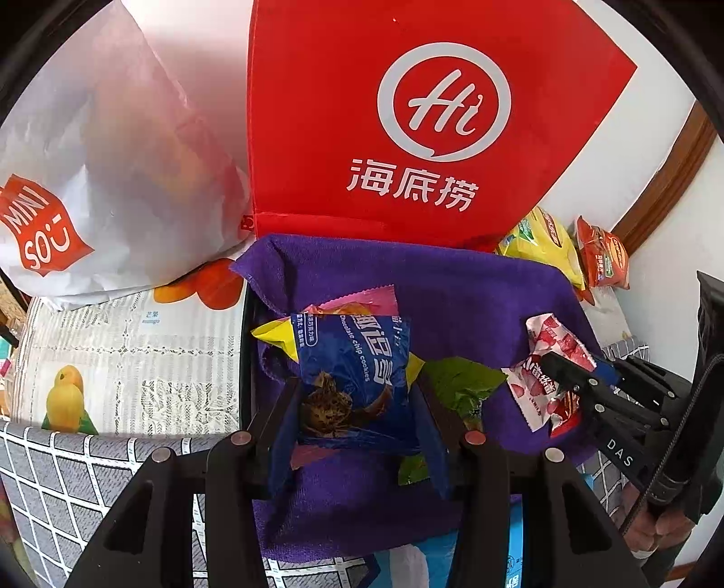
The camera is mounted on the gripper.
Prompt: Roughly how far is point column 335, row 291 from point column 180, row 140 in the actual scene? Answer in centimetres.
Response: I'd say 16.1 cm.

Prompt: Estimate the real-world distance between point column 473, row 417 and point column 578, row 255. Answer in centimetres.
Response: Roughly 42.7 cm.

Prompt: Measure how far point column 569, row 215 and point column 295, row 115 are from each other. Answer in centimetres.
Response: About 47.0 cm apart.

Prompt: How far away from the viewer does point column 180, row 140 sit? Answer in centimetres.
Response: 12.4 cm.

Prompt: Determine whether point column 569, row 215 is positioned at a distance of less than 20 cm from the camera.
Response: No

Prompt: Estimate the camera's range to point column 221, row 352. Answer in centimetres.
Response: Maybe 18.1 cm.

